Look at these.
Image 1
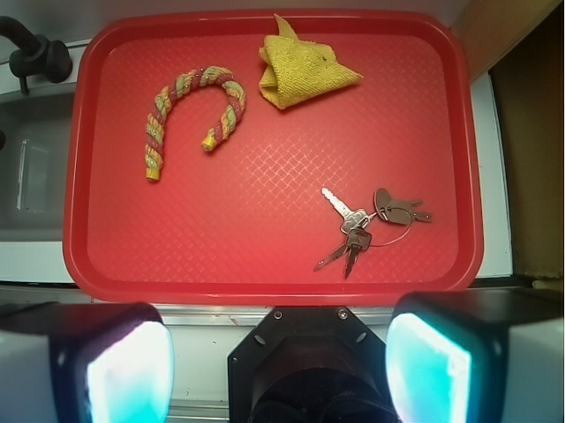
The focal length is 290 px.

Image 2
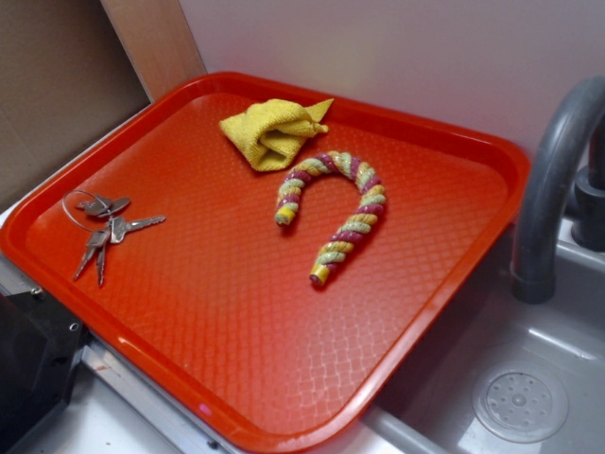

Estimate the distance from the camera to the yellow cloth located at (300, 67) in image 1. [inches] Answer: 10.9 inches
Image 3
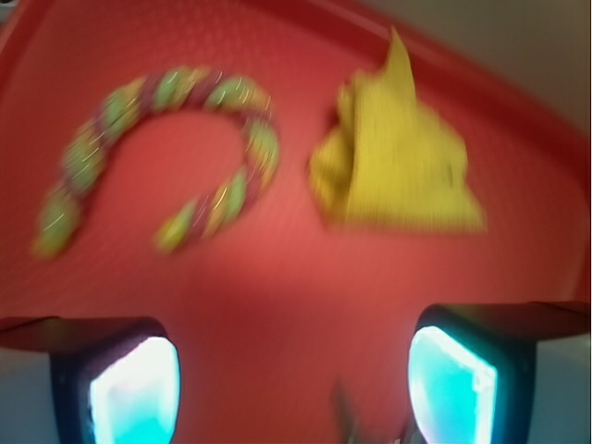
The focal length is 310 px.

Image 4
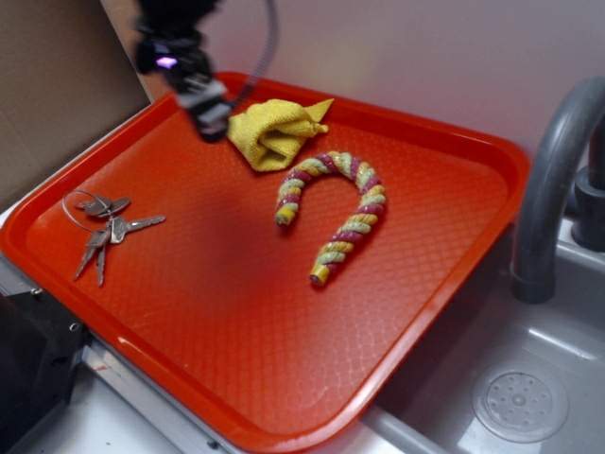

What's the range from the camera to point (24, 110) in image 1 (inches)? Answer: 12.6 inches
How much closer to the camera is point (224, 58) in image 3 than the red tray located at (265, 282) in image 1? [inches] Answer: 4.4 inches
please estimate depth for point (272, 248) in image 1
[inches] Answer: 11.2 inches
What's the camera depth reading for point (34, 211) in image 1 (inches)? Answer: 12.2 inches
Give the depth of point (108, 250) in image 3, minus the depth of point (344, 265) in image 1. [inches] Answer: -4.7 inches
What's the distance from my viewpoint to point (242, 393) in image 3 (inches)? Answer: 6.6 inches
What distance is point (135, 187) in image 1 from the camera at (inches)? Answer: 11.6 inches
